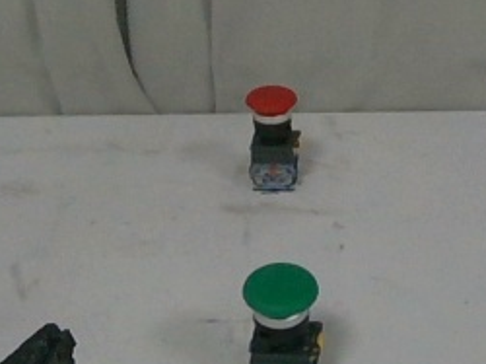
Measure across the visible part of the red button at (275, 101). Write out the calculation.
True size ≈ 3.7 cm
Opposite edges: (245, 101), (296, 101)
Apparent size = 296 - 245 = 51 px
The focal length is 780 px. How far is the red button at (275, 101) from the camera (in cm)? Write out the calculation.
Distance from the camera = focal length · true size / apparent size = 780 · 3.7 / 51 = 56.6 cm
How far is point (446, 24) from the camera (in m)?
0.644
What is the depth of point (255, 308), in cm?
37.9
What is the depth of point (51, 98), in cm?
69.5
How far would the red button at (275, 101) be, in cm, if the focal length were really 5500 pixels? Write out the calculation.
Distance from the camera = focal length · true size / apparent size = 5500 · 3.7 / 51 = 399.0 cm
